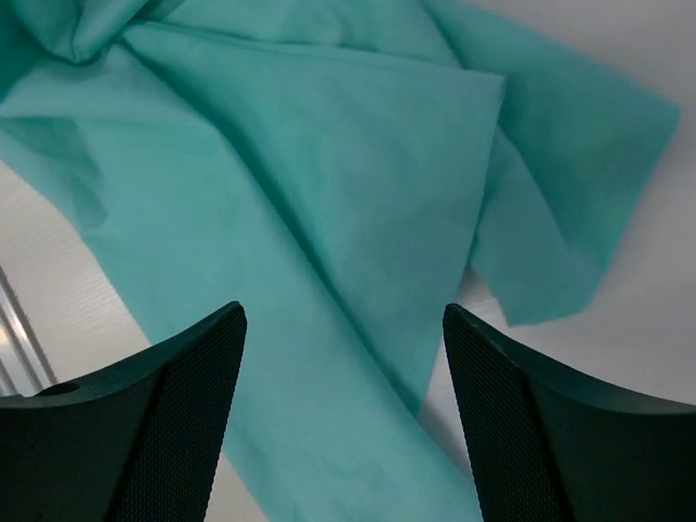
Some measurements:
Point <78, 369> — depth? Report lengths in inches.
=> Approximately 12.4 inches
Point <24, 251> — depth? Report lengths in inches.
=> Approximately 11.8 inches
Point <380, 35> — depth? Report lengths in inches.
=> Approximately 7.4 inches
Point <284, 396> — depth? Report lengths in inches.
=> Approximately 10.0 inches
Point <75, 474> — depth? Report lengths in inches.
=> Approximately 2.4 inches
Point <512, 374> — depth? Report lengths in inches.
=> Approximately 3.4 inches
